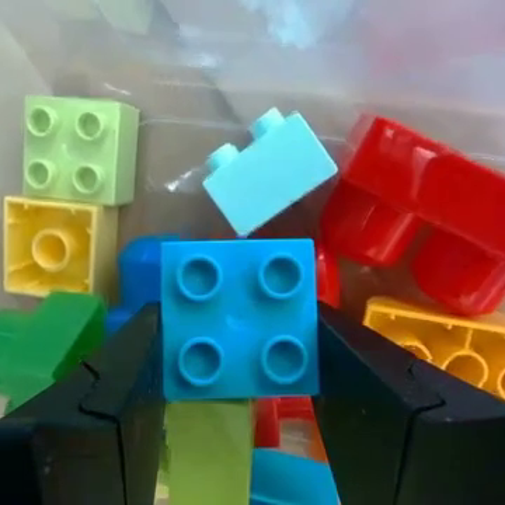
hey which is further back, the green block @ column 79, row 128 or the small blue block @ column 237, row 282 The green block
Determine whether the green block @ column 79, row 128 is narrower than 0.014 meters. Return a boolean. False
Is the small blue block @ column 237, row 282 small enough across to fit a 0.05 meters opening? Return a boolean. True
